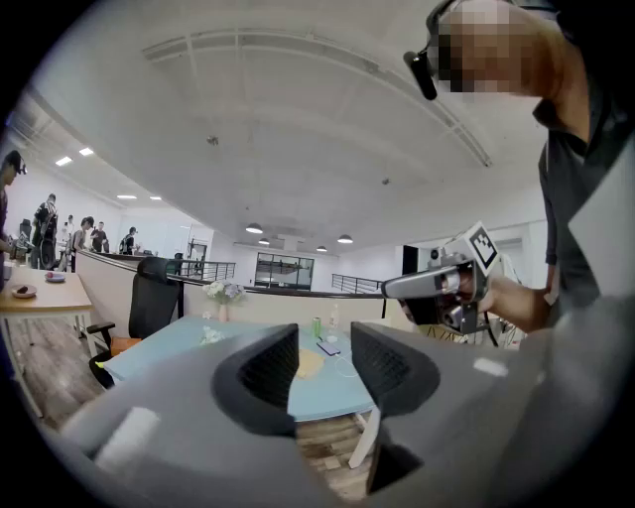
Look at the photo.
What's the depth of pixel (221, 175) in this frame?
Options: 8.07 metres | 3.15 metres | 1.97 metres | 5.04 metres
Answer: 3.15 metres
Distance of pixel (261, 291) from the lens?
Options: 0.62 metres | 1.10 metres
Answer: 1.10 metres
I'd like the distance from the camera to pixel (188, 283).
Options: 2.40 metres | 1.49 metres | 0.92 metres
Answer: 0.92 metres
Tell me the distance from the viewpoint to pixel (204, 190).
Options: 1.77 metres | 3.08 metres
Answer: 3.08 metres
What's the depth of pixel (308, 119) in this frame?
Options: 1.96 metres | 3.66 metres
Answer: 1.96 metres
If you stretched a string from pixel (261, 291) straight to pixel (221, 175), how long would it be?
Options: 3.65 metres | 2.13 metres | 6.26 metres
Answer: 3.65 metres
Find the depth of pixel (394, 164).
Options: 4.88 metres | 2.64 metres
Answer: 2.64 metres
From where this photo was taken, how far away is pixel (198, 331)?
Options: 1.36 metres | 0.69 metres
Answer: 0.69 metres
